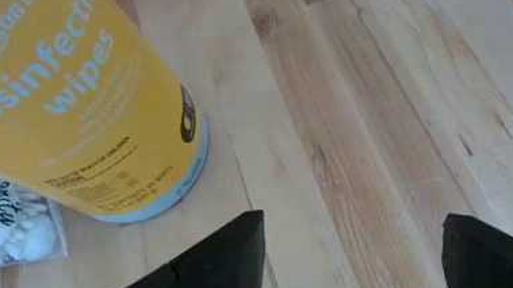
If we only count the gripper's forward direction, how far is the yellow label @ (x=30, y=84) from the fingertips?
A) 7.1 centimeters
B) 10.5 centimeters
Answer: A
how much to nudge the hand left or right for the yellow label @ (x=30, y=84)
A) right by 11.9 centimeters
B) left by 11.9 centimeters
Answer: B
